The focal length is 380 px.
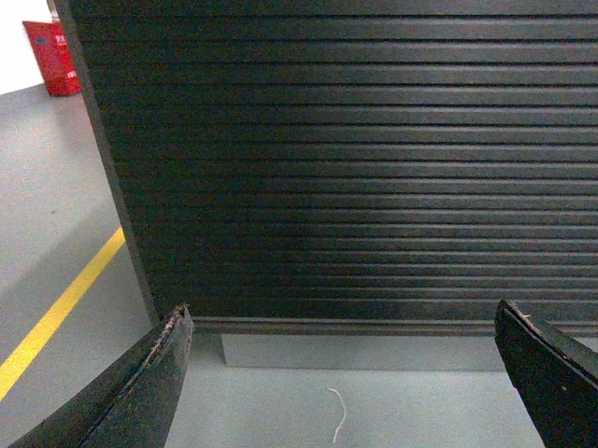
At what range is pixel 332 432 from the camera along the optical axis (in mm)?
636

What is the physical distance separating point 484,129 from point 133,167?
443 mm

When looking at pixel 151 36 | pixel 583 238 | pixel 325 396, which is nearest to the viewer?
pixel 151 36

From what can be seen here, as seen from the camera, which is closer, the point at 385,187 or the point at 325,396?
the point at 385,187

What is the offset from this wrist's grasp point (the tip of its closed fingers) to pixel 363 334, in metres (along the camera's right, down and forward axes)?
(0.084, 0.152, 0.534)

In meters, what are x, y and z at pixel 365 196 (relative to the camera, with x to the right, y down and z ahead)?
(0.075, -0.047, 0.499)

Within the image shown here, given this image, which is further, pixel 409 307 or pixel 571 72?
pixel 409 307

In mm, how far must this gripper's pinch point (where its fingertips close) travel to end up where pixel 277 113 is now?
387

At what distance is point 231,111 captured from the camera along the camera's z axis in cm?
45.0

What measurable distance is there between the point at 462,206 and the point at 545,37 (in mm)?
208

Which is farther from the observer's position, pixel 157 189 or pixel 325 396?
pixel 325 396

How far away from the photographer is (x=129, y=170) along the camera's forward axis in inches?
19.26

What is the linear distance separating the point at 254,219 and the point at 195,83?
188mm

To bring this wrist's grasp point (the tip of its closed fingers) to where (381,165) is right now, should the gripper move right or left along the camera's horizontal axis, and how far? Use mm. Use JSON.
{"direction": "right", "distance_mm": 83}

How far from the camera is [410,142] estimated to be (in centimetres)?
45.9

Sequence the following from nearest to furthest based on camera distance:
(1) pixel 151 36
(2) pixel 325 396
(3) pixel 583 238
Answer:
(1) pixel 151 36 → (3) pixel 583 238 → (2) pixel 325 396

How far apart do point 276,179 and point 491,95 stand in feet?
0.897

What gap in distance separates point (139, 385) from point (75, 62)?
0.472m

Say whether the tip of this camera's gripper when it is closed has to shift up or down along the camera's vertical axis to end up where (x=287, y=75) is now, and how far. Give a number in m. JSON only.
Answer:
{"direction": "up", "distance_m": 0.201}

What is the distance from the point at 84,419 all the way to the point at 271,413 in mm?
670

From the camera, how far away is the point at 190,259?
563 millimetres

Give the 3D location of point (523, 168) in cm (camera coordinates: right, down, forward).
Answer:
(27.2, -8.0, 47.4)

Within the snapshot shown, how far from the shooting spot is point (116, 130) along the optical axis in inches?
18.24

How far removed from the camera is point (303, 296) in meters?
0.590

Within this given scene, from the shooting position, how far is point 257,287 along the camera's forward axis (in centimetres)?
58.4

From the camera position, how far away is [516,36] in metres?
0.398

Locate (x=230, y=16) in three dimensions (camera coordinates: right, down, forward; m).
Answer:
(-0.083, -0.229, 0.397)
